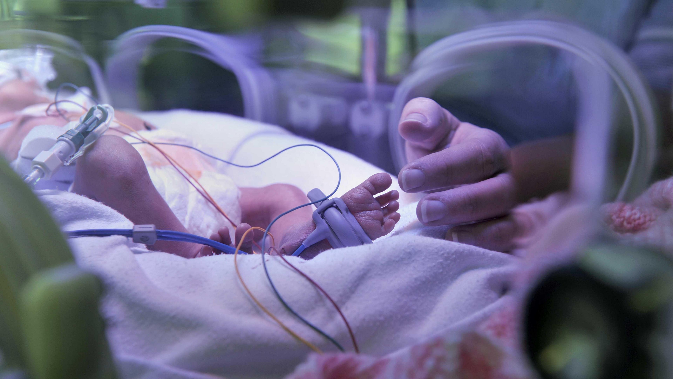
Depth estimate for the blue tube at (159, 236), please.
0.323m or so.
